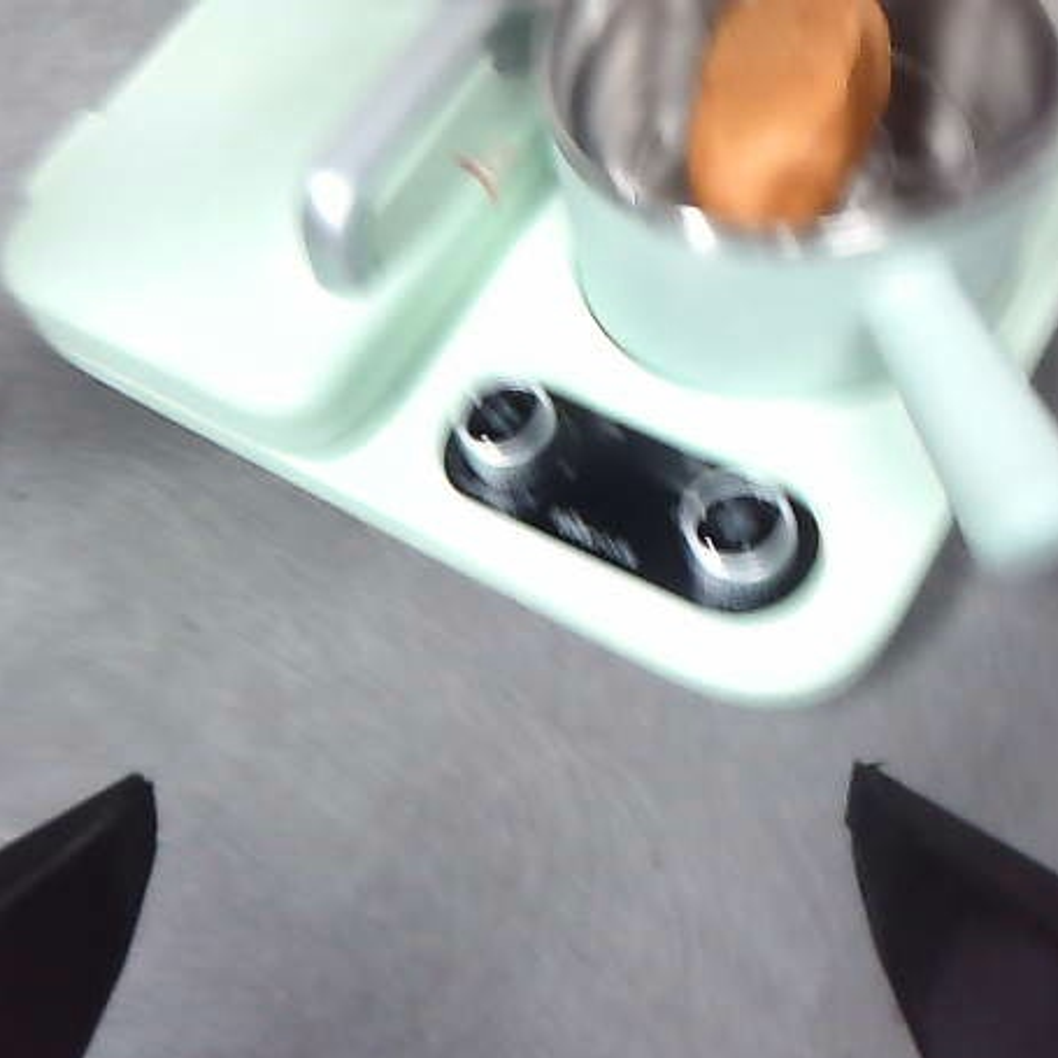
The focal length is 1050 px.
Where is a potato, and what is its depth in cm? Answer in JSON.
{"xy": [789, 98], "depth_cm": 30.2}
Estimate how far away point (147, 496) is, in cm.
44.7
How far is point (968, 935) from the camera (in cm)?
9.4
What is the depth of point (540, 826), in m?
0.360
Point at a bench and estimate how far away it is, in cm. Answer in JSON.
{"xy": [435, 768], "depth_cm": 37.5}
